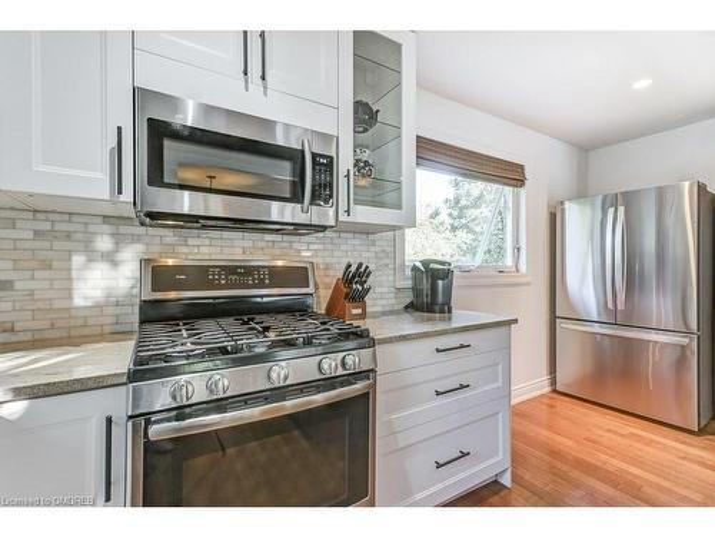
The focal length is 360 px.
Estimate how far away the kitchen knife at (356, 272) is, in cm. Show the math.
Opposite edges: (361, 261), (354, 282)
True size parallel to the image plane ≈ 11.1 cm
Size in the image = √((361 − 354)² + (282 − 261)²) = 22 px
Distance from the camera = focal length × true size ÷ size in the image = 360 × 11.1 ÷ 22 = 181.6 cm
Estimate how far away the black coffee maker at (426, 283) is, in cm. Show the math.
Opposite edges: (429, 258), (429, 313)
True size parallel to the image plane ≈ 31.3 cm
Size in the image = 313 − 258 = 55 px
Distance from the camera = focal length × true size ÷ size in the image = 360 × 31.3 ÷ 55 = 204.9 cm
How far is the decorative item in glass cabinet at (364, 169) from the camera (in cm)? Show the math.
Opposite edges: (363, 147), (363, 186)
True size parallel to the image plane ≈ 19.3 cm
Size in the image = 186 − 147 = 39 px
Distance from the camera = focal length × true size ÷ size in the image = 360 × 19.3 ÷ 39 = 178.2 cm
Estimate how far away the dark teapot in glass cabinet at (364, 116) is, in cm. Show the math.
Opposite edges: (362, 99), (362, 134)
True size parallel to the image plane ≈ 17.3 cm
Size in the image = 134 − 99 = 35 px
Distance from the camera = focal length × true size ÷ size in the image = 360 × 17.3 ÷ 35 = 177.9 cm
